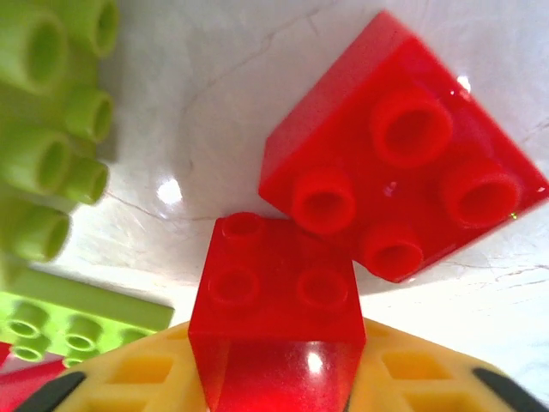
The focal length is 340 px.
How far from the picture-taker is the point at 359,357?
64mm

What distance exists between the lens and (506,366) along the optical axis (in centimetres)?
11.9

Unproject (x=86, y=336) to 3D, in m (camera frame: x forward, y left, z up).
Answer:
(0.099, 0.055, -0.038)

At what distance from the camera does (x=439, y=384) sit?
0.057 m

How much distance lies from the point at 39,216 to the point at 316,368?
5.6cm

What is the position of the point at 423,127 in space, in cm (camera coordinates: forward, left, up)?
(4.8, -2.2, 1.1)

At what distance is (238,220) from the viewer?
0.261 ft

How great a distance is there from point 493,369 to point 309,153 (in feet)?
0.173

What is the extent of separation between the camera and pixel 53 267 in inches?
3.97

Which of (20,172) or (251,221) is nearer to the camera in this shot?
(20,172)

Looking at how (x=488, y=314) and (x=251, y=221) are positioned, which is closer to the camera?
(x=251, y=221)

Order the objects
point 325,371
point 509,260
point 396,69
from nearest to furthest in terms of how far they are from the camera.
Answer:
point 396,69
point 325,371
point 509,260

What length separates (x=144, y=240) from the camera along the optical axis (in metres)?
0.091

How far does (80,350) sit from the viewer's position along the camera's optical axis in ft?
0.362

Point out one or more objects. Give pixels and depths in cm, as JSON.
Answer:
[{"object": "small red brick", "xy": [274, 293], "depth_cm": 6.7}]

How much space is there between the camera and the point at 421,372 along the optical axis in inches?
2.74

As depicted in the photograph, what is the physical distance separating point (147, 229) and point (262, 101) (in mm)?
47
